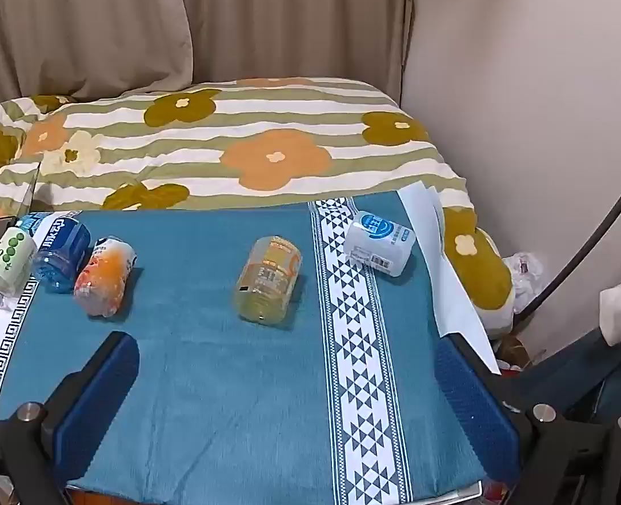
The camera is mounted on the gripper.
**Question:** Is the spot at pixel (380, 77) nearer to the camera than the blue cloth @ (225, 390), or the other way round?
**Answer:** blue cloth @ (225, 390)

**Question:** Pick the nearer of the spot at pixel (149, 19) and the spot at pixel (82, 316).
**Answer:** spot at pixel (82, 316)

**Question:** Find the distance between the spot at pixel (554, 151) and the camera. Answer in centimetres. Digits only.
**Answer:** 65.9

